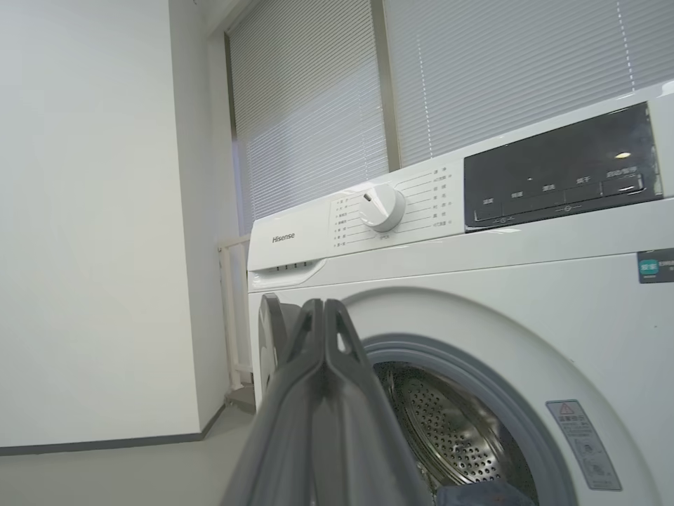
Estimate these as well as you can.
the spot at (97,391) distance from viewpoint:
1444 mm
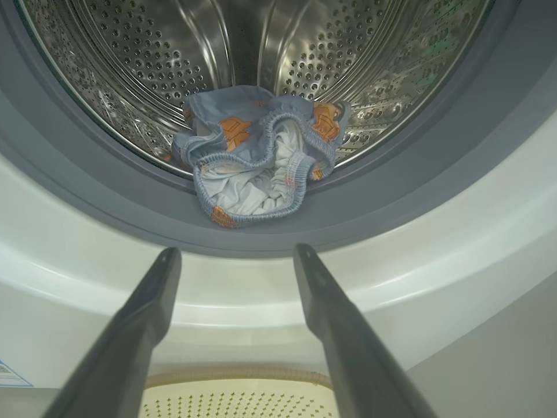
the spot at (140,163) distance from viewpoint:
187 mm
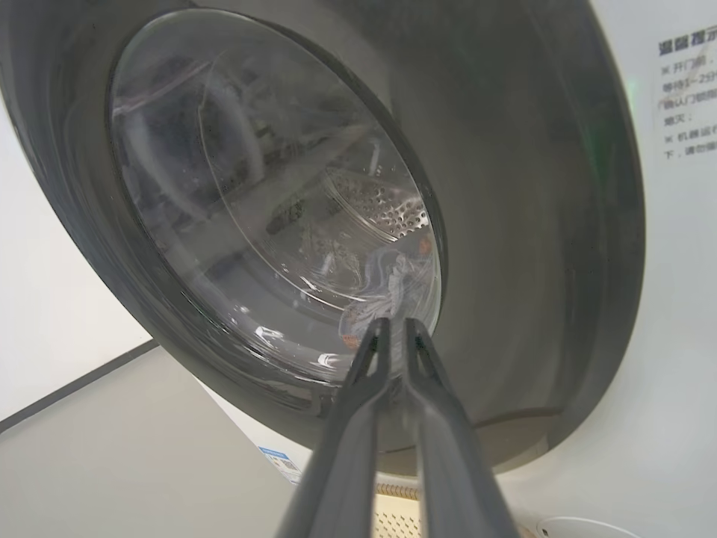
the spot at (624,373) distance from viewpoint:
180 mm
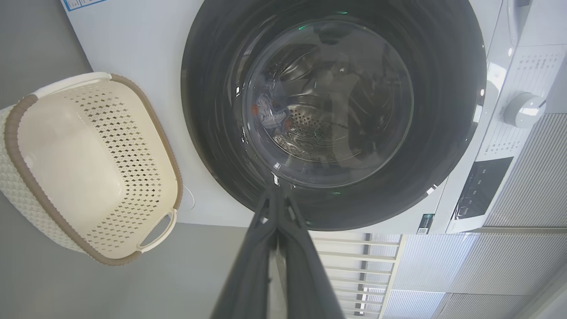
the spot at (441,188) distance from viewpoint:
404 mm
